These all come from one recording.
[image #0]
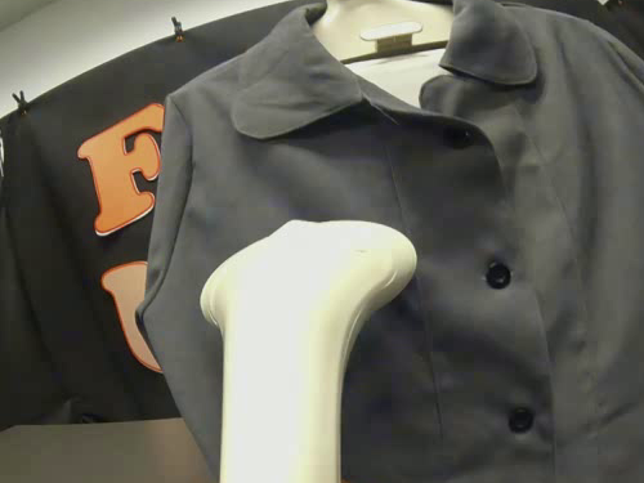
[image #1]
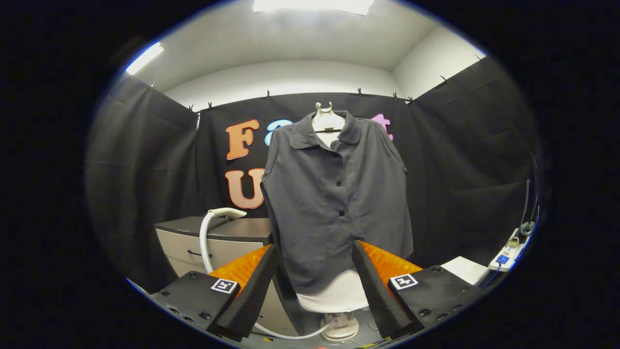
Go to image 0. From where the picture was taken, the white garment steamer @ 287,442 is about 3.8 inches away.
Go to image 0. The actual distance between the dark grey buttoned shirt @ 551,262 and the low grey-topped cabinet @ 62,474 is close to 20.1 inches.
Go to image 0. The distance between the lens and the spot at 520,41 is 10.2 inches.
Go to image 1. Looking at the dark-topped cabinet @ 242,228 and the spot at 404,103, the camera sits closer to the dark-topped cabinet @ 242,228.
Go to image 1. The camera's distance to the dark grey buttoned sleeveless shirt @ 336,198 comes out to 17.5 inches.
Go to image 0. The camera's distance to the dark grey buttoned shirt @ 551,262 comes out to 8.8 inches.
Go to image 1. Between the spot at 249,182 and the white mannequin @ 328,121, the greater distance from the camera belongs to the spot at 249,182.
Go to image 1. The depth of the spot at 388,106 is 49.1 inches.
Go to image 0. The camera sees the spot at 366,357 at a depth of 9.1 inches.
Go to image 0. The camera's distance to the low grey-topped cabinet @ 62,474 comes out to 12.8 inches.
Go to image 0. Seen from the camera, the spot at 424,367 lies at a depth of 8.9 inches.
